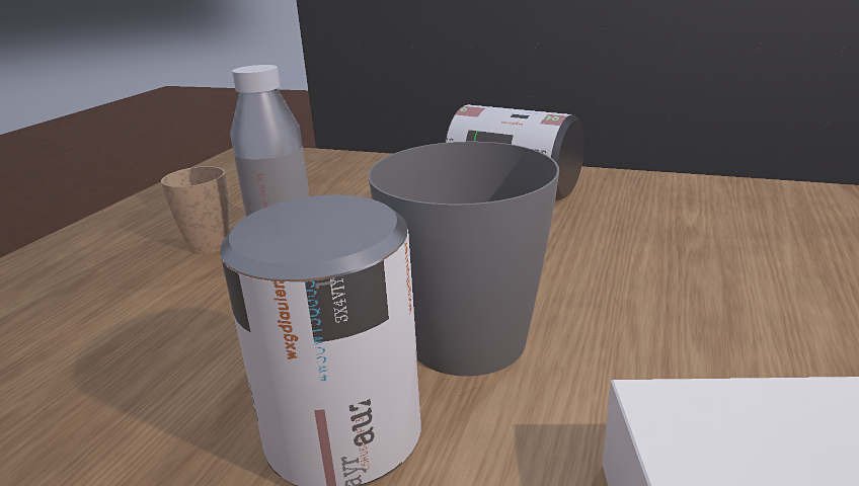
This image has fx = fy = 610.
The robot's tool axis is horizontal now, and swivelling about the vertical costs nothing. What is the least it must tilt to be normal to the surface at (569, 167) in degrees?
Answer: 0
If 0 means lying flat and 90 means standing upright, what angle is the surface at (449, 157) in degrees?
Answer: 85
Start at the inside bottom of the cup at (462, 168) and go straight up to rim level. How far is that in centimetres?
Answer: 10
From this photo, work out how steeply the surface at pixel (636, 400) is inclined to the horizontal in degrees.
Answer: 0
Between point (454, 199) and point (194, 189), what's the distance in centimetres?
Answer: 20
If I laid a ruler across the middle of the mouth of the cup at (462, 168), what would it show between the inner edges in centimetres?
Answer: 9
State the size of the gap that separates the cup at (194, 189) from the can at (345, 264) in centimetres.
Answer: 20
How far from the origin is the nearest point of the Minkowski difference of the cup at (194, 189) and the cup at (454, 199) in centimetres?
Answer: 18
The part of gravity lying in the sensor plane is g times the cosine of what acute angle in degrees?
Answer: 26
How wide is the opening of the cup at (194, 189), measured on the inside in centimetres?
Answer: 4
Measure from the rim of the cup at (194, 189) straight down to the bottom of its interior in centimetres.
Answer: 6
